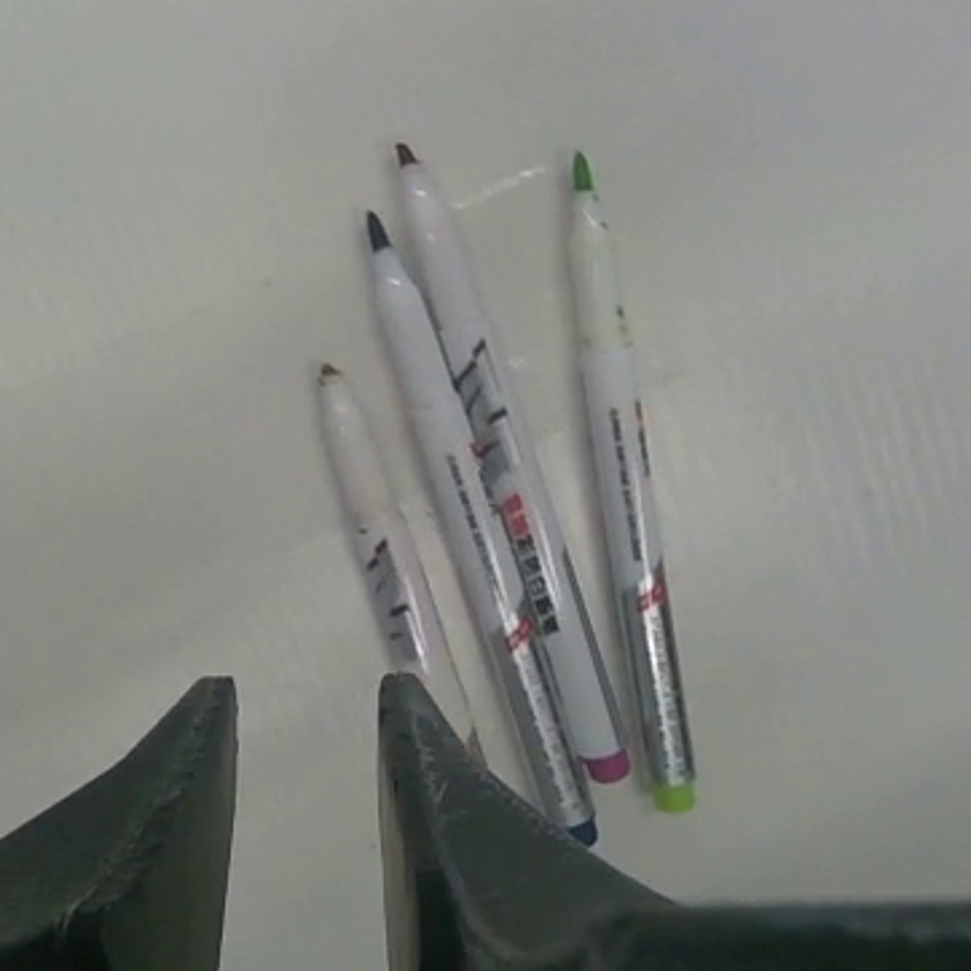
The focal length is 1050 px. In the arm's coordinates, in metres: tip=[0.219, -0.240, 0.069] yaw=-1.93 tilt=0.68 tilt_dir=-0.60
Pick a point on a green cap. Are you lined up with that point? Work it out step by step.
Green cap: at (677, 800)
Spot straight below the gripper: (266, 603)
Gap right in the image ≈ 0.085 m
Gap up in the image ≈ -0.045 m
Image right, in the arm's axes = (cos(yaw), sin(yaw)) = (cos(-1.93), sin(-1.93)) = (-0.352, -0.936)
Image up, in the arm's axes = (-sin(yaw), cos(yaw)) = (0.936, -0.352)
Move = gap right · image right + gap up · image up = 0.085 · (-0.352, -0.936) + (-0.045) · (0.936, -0.352) = (-0.072, -0.064) m
Target = tip + move = (0.219, -0.240) + (-0.072, -0.064) = (0.147, -0.304) m
Length of the move = √((-0.072)² + (-0.064)²) = 0.096 m
Lined up (within 0.02 m)? 0.096 ≥ 0.02, so no
